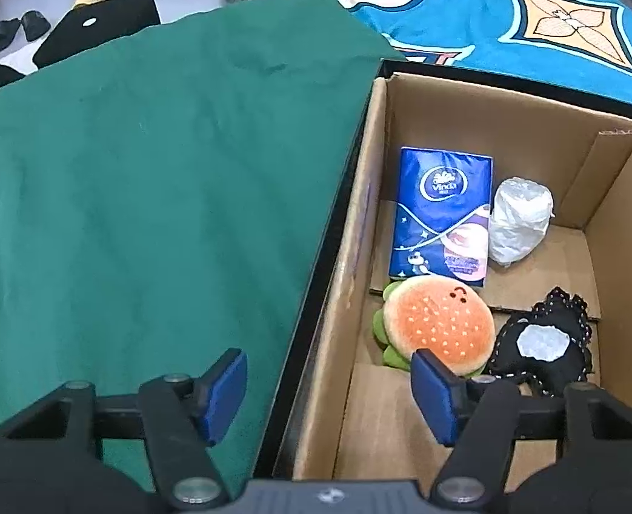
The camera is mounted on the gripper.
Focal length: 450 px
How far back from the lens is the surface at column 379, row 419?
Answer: Roughly 19.3 centimetres from the viewpoint.
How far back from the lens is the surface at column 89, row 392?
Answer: Roughly 8.6 centimetres from the viewpoint.
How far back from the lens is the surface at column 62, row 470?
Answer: Roughly 5.8 centimetres from the viewpoint.
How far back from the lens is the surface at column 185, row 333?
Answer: Roughly 24.1 centimetres from the viewpoint.
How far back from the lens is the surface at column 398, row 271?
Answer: Roughly 21.4 centimetres from the viewpoint.
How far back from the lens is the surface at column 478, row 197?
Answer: Roughly 20.9 centimetres from the viewpoint.
